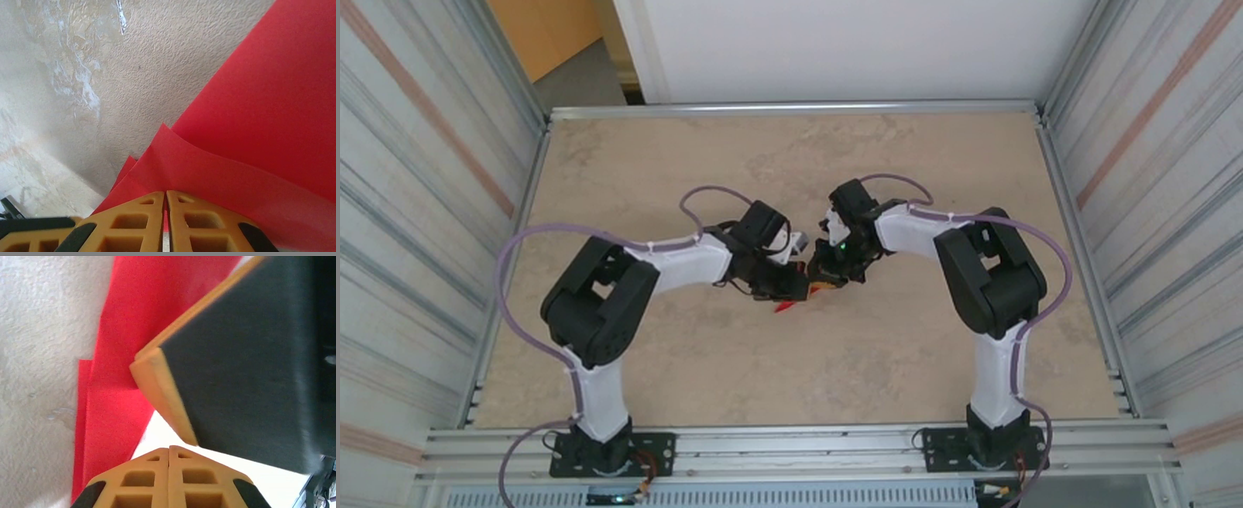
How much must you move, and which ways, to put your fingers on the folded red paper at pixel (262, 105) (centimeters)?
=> 2.3 centimetres right, 5.4 centimetres up, 2.1 centimetres back
